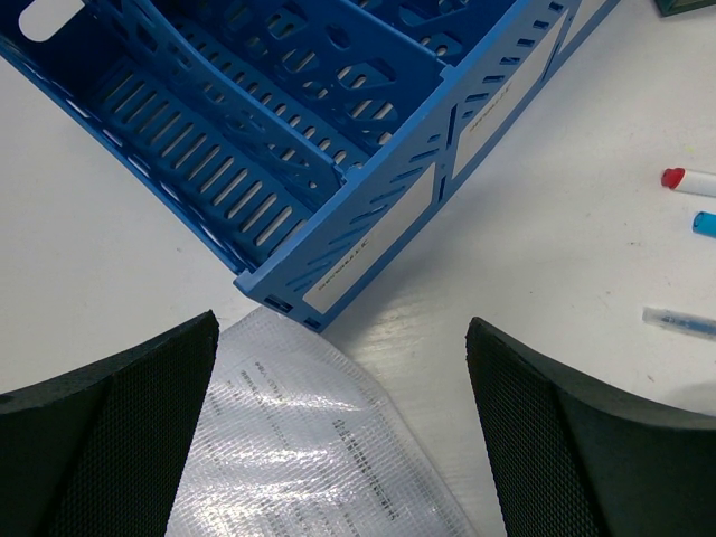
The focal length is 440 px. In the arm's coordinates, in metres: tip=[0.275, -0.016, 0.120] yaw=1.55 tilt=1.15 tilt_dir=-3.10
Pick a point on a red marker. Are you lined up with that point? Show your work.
Red marker: pixel (689, 181)
Where the gripper would land, going straight down: (372, 352)
Offset right in the picture ≈ 0.188 m
Offset up in the picture ≈ 0.098 m
Picture right, in the arm's axes = (cos(yaw), sin(yaw)) = (cos(1.55), sin(1.55)) = (0.021, 1.000)
Picture up, in the arm's axes = (-sin(yaw), cos(yaw)) = (-1.000, 0.021)
Move = offset right * picture right + offset up * picture up = 0.188 * (0.021, 1.000) + 0.098 * (-1.000, 0.021) = (-0.094, 0.190) m
New position = tip + move = (0.275, -0.016) + (-0.094, 0.190) = (0.181, 0.174) m
Distance to move = sqrt((-0.094)^2 + 0.190^2) = 0.212 m
Lined up (within 0.02 m)? 0.212 >= 0.02, so no
